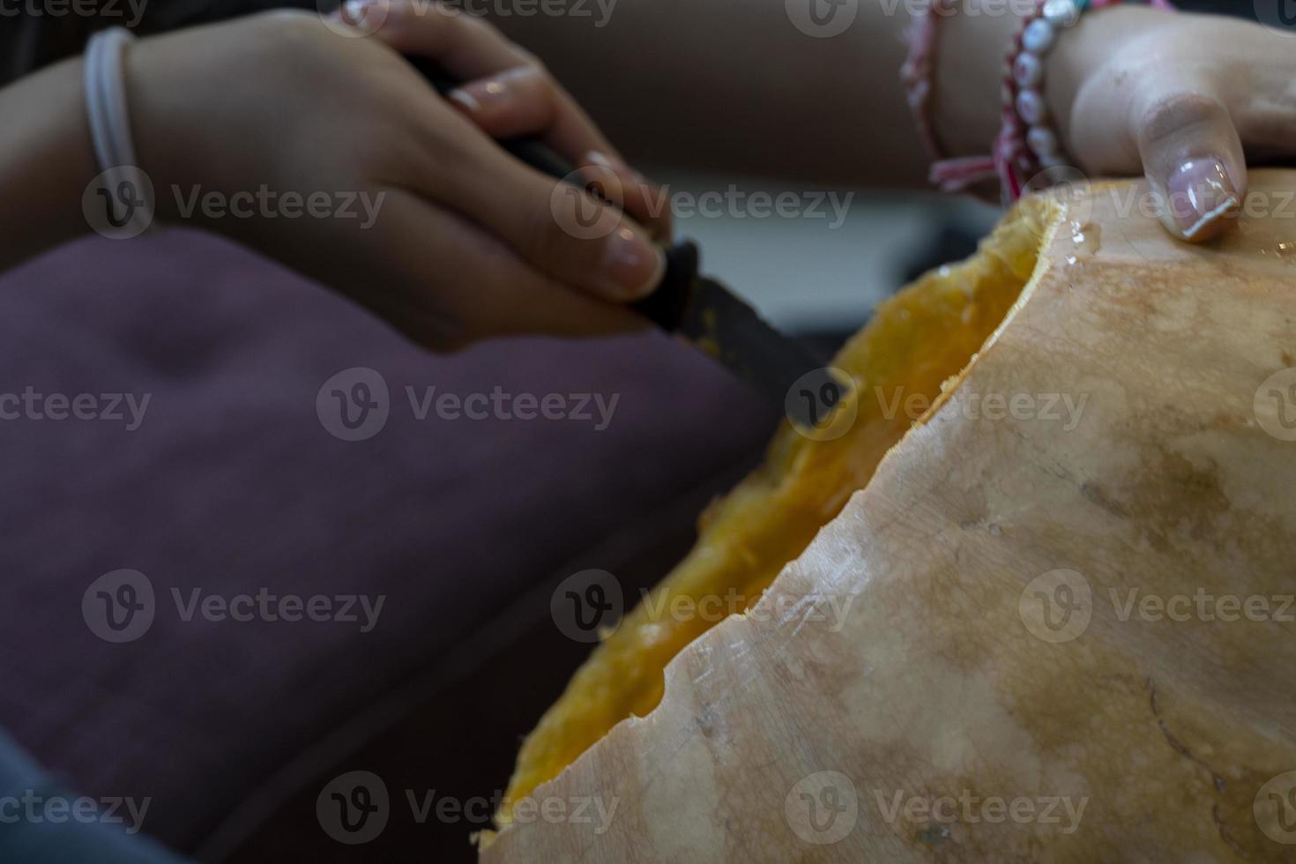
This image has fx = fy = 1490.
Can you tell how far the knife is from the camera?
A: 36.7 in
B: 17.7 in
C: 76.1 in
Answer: B: 17.7 in
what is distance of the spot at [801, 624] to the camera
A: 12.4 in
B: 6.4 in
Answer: A: 12.4 in
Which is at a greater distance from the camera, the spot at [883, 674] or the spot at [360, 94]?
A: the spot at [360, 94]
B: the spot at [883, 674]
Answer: A: the spot at [360, 94]
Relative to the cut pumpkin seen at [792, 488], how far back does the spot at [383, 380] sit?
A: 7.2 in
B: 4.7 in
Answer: A: 7.2 in
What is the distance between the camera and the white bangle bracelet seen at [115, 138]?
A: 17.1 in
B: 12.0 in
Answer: A: 17.1 in
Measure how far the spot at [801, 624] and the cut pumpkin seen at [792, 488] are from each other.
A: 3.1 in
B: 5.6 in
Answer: A: 3.1 in
